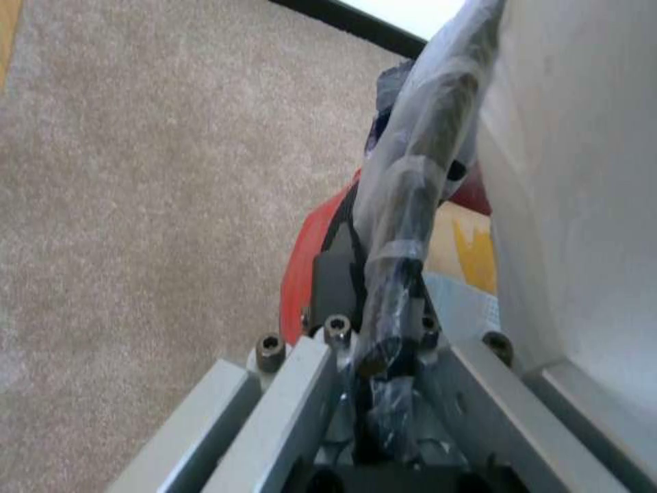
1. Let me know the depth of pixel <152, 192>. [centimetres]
About 45.7 centimetres.
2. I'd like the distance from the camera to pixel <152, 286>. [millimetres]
About 414 millimetres.
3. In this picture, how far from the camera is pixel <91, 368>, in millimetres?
About 357 millimetres.
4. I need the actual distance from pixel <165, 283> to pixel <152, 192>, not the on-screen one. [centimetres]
About 10.2 centimetres.
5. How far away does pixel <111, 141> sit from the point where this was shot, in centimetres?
About 45.3 centimetres.
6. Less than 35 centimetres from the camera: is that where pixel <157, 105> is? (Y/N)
N.
